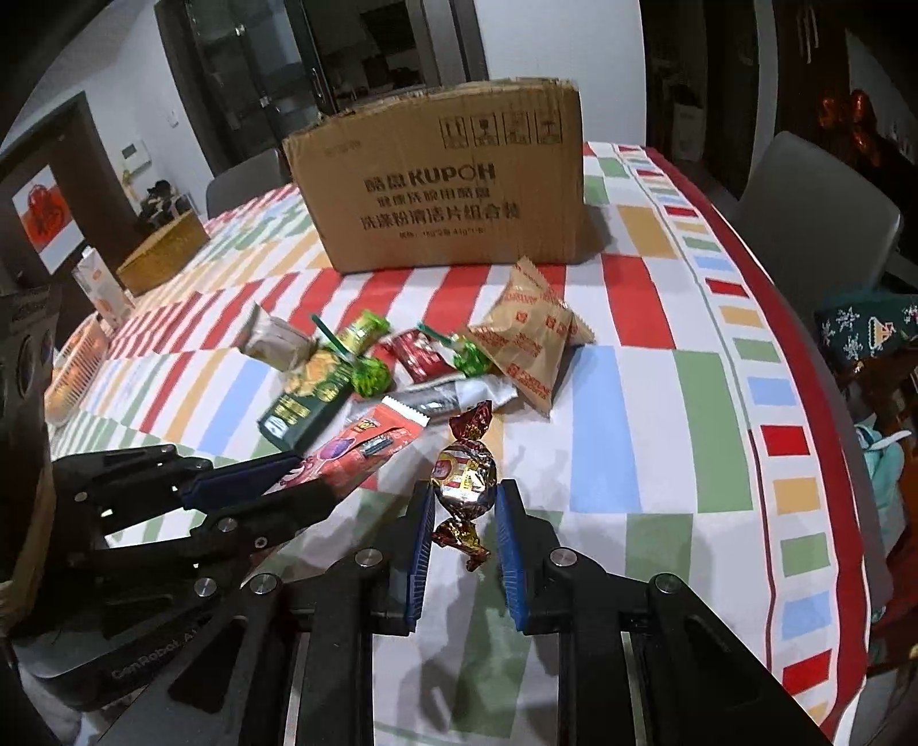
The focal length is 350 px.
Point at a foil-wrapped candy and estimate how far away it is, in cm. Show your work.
Position in the image: (463, 480)
Endpoints: (433, 487), (496, 485)
Apparent size = sqrt((496 - 433)^2 + (487 - 485)^2) = 63 px
Physical size ≈ 2.1 cm
Distance = focal length * physical size / apparent size = 350 * 2.1 / 63 = 11.7 cm
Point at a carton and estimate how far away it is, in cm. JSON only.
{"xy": [470, 172], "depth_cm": 21.4}
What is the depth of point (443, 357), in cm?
22.8
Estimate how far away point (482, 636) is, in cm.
13.1
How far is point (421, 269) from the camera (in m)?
0.30
